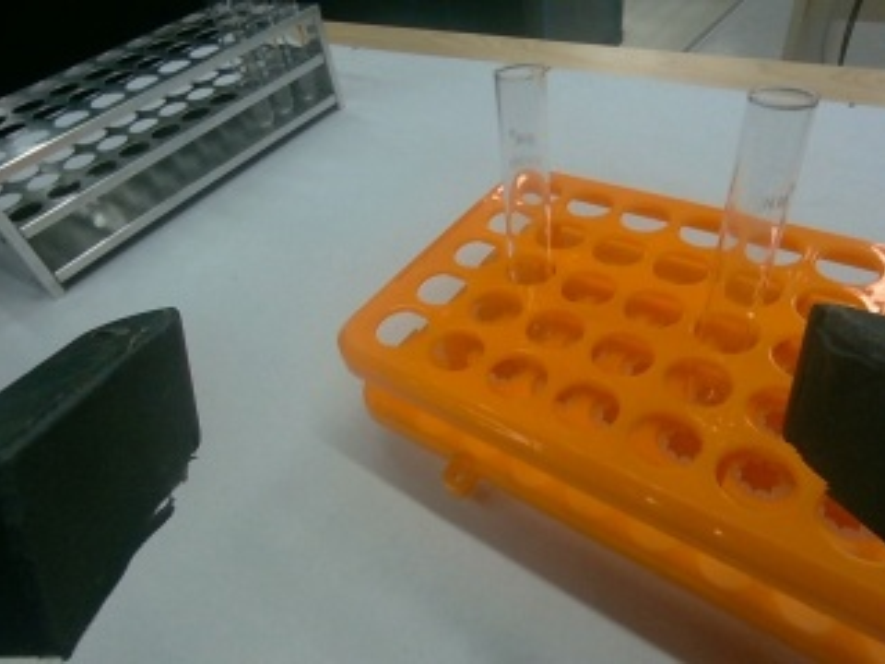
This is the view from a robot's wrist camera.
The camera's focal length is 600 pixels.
Q1. Standing equally far from each, which of the metal rack at (x=67, y=164) or the test tube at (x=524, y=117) would call for the shorter focal length to fill the shot?
A1. The metal rack

Q2. Would the test tube overhang the gripper less than the metal rack at (x=67, y=164) does?
A2. Yes

Q3. Sorting the image centre and the metal rack at (x=67, y=164) by x ascending, which comes first, the centre or the object?
A3. The object

Q4. If a hand at the photo's centre reaches for the metal rack at (x=67, y=164), does it go right or left?
A4. Left

